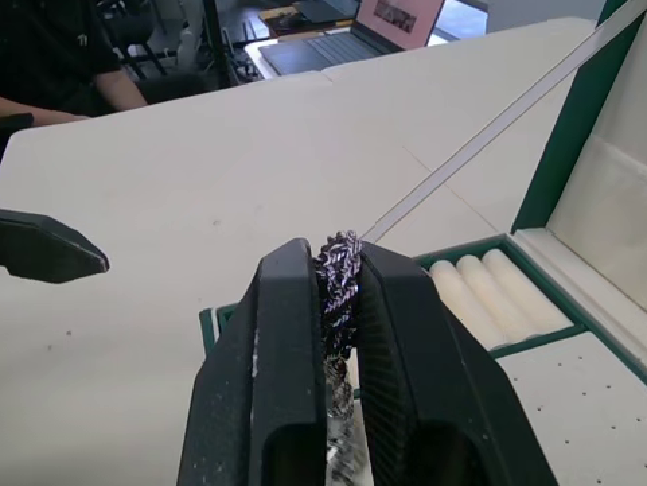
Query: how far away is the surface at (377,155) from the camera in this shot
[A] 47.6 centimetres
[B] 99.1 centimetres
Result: A
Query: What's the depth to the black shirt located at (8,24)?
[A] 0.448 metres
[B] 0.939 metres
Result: B
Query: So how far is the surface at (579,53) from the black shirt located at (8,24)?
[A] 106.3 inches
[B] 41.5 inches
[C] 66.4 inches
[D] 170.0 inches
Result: B
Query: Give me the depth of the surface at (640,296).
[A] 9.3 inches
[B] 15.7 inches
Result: A
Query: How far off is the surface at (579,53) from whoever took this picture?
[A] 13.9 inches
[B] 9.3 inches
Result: B
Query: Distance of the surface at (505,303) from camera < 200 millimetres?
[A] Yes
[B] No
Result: B
